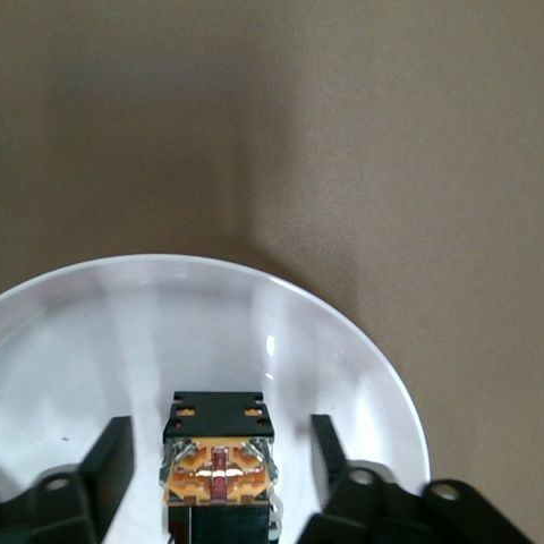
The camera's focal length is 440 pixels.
Q1. Sideways move to line up with the pink plate at x=19, y=341, please. [cm]
A1. Left by 6.5cm.

Q2. From the wrist camera's point of view, how high or low is the pink plate at x=19, y=341 relative to the gripper's aim (cm)?
A2. Up by 3.9cm.

Q3. How far off is the orange switch at x=219, y=455 from the hand's fingertips (cm)?
A3. 3.1cm.

